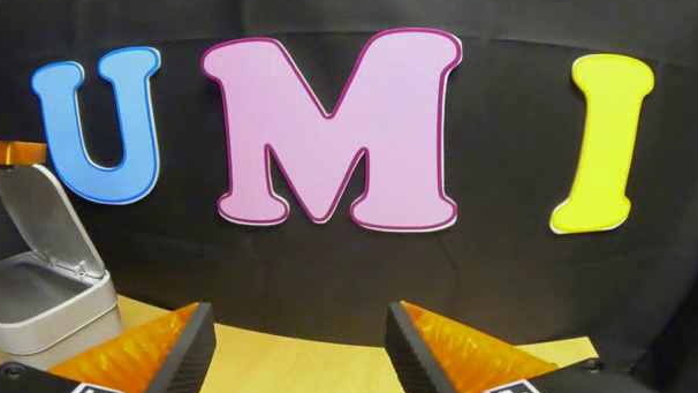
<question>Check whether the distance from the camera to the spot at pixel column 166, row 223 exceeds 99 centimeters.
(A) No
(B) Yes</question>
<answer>(A) No</answer>
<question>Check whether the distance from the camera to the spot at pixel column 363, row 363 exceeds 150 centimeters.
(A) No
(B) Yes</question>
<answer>(A) No</answer>
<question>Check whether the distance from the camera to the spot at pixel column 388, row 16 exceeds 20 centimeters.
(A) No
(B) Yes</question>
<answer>(B) Yes</answer>
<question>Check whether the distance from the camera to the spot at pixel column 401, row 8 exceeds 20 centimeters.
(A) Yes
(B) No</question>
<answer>(A) Yes</answer>
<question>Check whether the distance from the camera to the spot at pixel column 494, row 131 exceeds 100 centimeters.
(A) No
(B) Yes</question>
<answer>(A) No</answer>
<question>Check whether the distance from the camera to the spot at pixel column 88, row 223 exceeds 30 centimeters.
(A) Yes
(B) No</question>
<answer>(A) Yes</answer>
